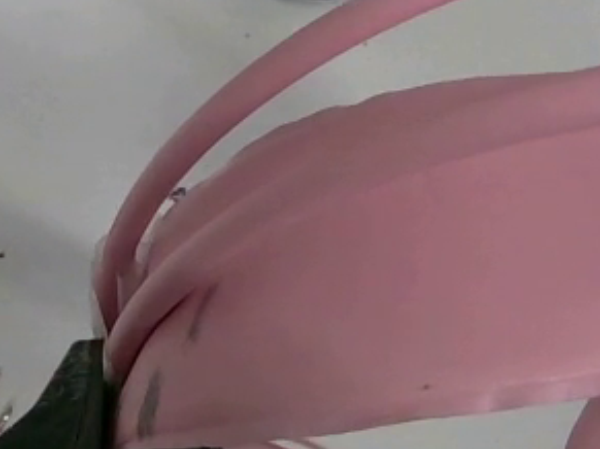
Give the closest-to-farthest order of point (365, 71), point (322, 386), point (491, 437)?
point (322, 386)
point (365, 71)
point (491, 437)

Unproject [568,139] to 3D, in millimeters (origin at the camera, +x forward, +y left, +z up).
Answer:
(95, -29, 9)

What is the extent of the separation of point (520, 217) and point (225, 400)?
38 millimetres

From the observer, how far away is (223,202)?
11.1 centimetres

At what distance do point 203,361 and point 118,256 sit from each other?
35 millimetres

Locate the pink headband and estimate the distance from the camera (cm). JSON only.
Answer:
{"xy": [471, 270], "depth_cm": 9.2}

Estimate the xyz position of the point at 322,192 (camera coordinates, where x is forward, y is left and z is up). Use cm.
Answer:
(9.9, -0.2, 0.4)

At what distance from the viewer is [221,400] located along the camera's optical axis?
0.094 metres

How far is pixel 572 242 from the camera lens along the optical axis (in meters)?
0.092

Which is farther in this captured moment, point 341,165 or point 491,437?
point 491,437

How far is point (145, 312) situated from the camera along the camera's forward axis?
10.8cm

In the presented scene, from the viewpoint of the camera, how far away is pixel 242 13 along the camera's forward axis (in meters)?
0.452

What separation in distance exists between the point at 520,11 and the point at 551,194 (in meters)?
0.519

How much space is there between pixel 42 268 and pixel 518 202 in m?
0.362

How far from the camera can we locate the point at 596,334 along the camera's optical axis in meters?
0.089

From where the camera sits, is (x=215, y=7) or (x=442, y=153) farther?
(x=215, y=7)

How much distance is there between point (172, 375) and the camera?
0.099 m

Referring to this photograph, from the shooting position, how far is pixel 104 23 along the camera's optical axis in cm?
40.6
